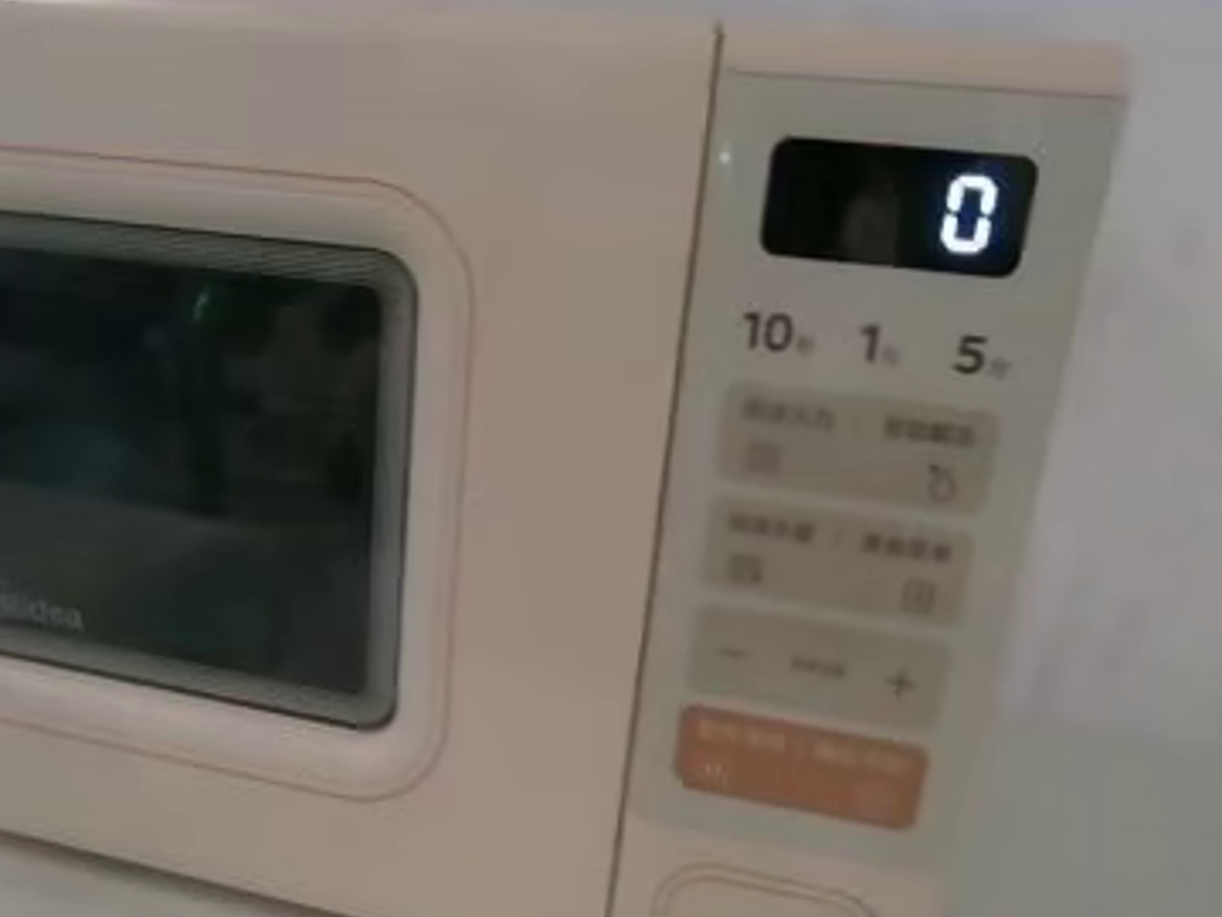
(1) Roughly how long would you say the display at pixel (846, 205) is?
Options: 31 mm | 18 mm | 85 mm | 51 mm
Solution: 51 mm
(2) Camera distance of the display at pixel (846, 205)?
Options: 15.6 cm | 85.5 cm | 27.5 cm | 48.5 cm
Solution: 27.5 cm
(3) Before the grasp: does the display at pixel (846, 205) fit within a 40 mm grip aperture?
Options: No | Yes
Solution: Yes
